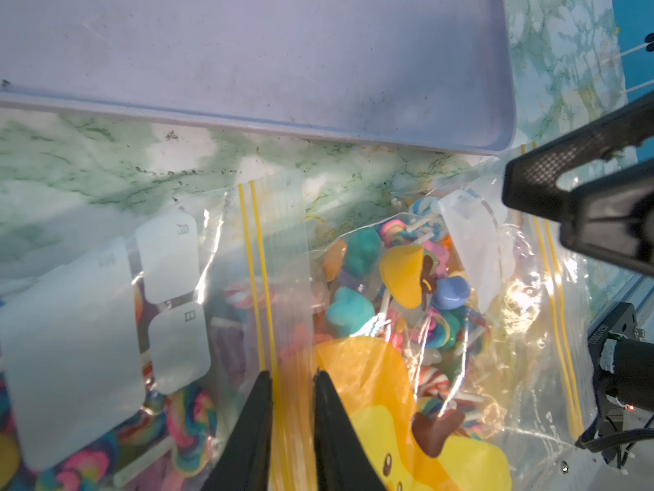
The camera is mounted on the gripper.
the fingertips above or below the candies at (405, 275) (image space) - below
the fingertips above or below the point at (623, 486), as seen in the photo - above
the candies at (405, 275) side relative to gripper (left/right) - right
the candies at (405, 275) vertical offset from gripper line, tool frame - up: 0.013 m
